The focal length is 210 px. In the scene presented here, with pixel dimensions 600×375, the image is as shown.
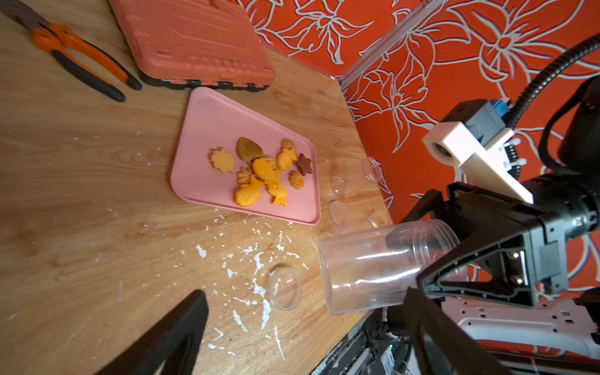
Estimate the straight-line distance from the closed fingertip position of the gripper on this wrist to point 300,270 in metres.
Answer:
0.339

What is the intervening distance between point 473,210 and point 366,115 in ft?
2.385

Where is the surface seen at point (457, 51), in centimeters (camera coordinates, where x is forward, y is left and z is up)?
(64.4, -47.2, 37.4)

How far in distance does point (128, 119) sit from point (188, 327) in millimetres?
341

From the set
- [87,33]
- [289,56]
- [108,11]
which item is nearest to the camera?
[87,33]

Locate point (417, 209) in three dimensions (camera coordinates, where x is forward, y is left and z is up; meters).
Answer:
(0.265, -0.144, -0.033)

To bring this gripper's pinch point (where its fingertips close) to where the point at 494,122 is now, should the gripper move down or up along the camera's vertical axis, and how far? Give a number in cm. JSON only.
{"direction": "up", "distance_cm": 9.9}

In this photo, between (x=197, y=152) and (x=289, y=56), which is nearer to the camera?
(x=197, y=152)

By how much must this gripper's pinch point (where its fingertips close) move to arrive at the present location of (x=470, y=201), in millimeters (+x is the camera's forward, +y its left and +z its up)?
(119, -170, 31)

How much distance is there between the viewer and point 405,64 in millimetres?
753

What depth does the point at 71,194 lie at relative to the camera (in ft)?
0.798

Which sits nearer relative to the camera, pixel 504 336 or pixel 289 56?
pixel 504 336

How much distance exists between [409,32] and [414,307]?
905 mm

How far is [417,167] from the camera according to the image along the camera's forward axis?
2.452 ft

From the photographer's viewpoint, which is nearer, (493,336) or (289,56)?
(493,336)

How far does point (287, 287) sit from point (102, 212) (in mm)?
290

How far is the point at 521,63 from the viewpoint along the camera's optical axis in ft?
1.806

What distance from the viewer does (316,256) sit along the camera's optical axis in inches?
17.91

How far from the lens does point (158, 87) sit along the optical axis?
353mm

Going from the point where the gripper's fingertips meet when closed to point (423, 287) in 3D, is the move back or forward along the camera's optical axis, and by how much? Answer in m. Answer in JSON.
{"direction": "forward", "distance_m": 0.090}

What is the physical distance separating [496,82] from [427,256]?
657 mm

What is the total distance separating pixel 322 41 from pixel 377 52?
0.831 ft

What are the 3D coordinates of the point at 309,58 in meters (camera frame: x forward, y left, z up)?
(0.738, -0.021, 0.405)

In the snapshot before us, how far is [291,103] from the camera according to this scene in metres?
0.594

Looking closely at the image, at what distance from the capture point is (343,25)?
26.10 inches

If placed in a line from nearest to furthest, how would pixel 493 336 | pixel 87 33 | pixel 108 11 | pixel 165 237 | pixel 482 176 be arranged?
pixel 482 176, pixel 165 237, pixel 87 33, pixel 108 11, pixel 493 336

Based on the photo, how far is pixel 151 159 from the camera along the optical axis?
31.1cm
